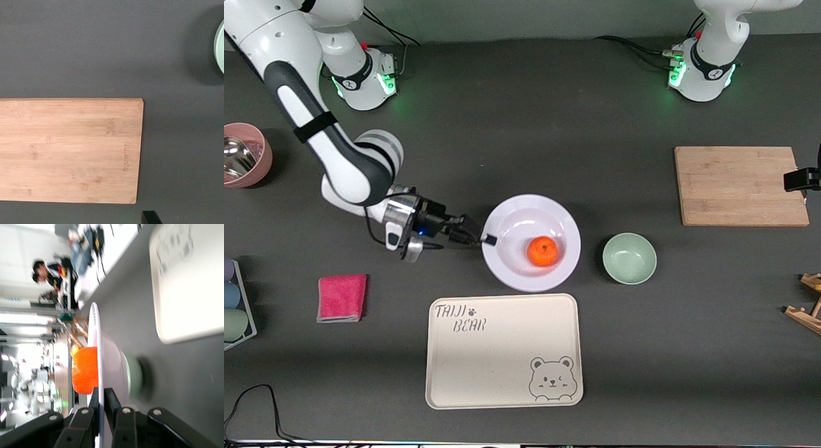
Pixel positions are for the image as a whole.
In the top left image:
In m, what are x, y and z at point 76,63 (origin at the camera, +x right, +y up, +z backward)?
(-0.064, 0.087, -0.495)

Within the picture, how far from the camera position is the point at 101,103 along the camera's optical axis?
0.513 meters

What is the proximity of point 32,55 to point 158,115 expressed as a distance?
25.9 centimetres

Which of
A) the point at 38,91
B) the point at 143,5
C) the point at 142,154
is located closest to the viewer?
the point at 143,5

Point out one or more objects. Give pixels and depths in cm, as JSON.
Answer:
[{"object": "cutting board", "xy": [57, 150], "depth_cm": 54.6}]

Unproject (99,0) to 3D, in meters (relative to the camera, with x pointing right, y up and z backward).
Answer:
(-0.022, 0.182, -0.459)

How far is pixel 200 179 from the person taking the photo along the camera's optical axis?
1.957 ft

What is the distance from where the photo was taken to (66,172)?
56.6cm

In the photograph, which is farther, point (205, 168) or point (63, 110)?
point (205, 168)

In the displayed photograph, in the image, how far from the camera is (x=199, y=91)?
0.525m

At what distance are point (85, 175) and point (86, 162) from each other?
0.034 m

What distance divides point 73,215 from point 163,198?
20.9 cm

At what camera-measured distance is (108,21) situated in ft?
1.552

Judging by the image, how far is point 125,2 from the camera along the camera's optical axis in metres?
0.463

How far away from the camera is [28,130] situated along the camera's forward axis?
528 millimetres

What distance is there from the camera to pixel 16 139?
1.753 feet

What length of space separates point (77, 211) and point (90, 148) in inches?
6.90

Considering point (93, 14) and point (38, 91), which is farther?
point (38, 91)
